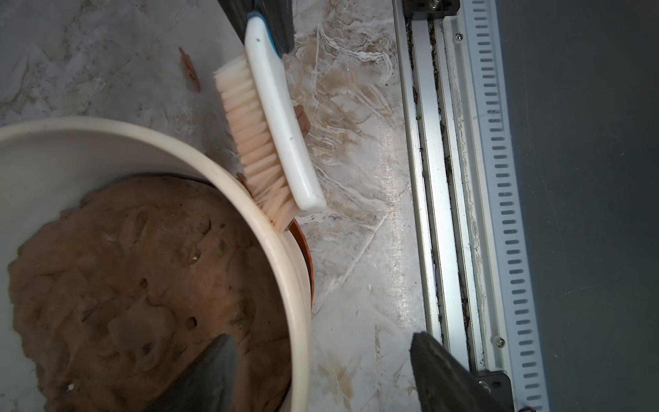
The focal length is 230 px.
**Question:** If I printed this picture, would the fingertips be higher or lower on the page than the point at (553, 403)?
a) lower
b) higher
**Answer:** b

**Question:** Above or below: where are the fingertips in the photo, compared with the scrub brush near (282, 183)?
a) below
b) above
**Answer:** a

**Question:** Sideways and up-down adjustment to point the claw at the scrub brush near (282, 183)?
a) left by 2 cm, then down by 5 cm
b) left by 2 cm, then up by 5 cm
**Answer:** b

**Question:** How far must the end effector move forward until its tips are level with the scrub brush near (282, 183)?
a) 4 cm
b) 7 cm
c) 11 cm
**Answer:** a

